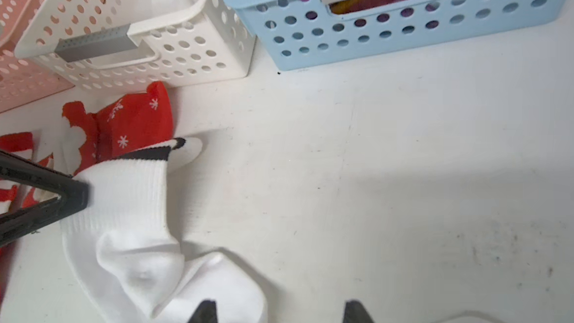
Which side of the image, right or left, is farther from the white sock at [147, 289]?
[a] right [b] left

a

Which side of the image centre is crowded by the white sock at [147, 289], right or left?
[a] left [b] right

a

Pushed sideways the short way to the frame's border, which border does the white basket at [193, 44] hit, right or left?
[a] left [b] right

a

